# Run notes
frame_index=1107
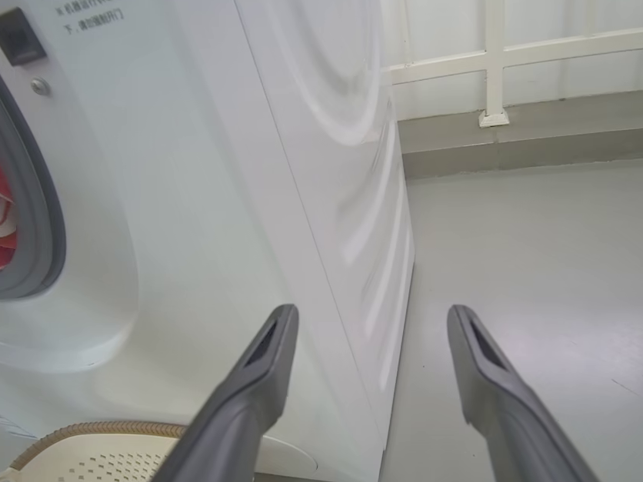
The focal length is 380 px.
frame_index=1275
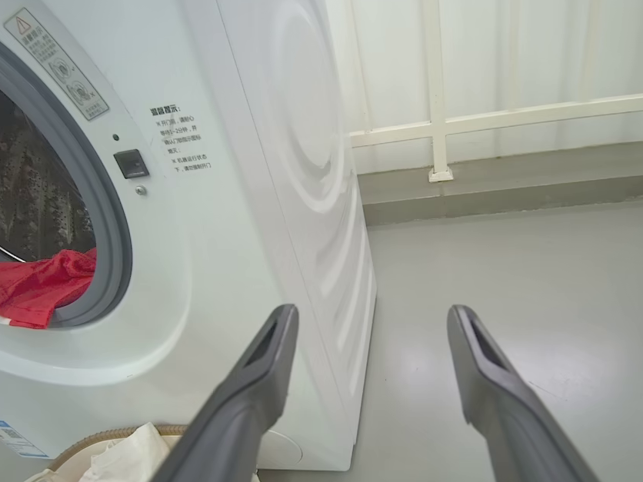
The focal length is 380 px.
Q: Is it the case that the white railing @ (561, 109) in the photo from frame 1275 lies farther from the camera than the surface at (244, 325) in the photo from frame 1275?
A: Yep
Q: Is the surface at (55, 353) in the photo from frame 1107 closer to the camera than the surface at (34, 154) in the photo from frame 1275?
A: Yep
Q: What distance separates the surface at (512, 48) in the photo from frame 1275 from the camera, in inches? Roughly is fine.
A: 38 inches
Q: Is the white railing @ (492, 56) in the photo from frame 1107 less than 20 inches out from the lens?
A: Nope
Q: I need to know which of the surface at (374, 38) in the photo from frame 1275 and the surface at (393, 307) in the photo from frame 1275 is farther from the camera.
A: The surface at (374, 38) in the photo from frame 1275
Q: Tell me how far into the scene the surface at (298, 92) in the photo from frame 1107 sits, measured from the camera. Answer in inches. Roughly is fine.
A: 9 inches
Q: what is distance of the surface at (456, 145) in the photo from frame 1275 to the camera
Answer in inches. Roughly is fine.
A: 46 inches
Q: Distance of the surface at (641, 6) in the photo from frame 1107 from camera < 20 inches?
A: Nope
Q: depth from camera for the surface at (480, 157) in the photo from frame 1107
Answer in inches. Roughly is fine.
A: 34 inches
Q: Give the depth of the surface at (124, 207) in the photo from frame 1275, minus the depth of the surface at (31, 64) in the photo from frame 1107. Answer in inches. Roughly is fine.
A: 6 inches
